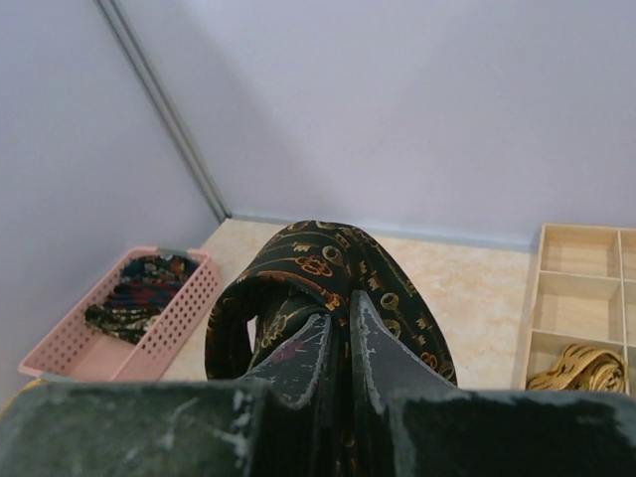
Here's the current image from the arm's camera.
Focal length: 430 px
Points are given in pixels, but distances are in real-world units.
The vector from the spot at pixel 410,294 to the spot at pixel 417,37 has a length of 0.53 meters.
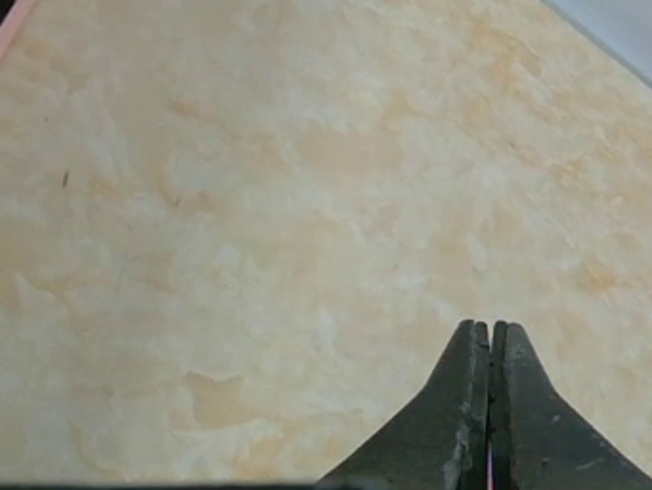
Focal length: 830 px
The vector from the spot at pixel 155,420 to the spot at pixel 215,412 has a length of 0.03 meters.
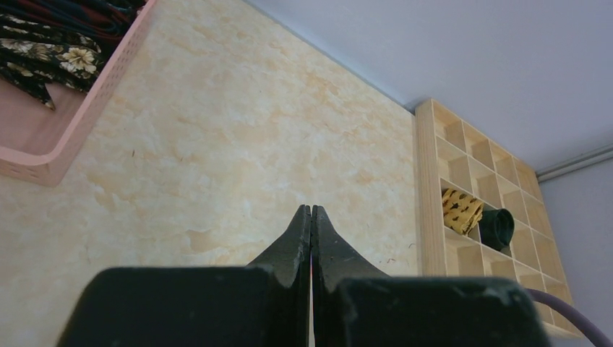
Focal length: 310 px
The vector from the spot at pixel 280,92 to the spot at pixel 50,57 has a length of 0.32 meters.
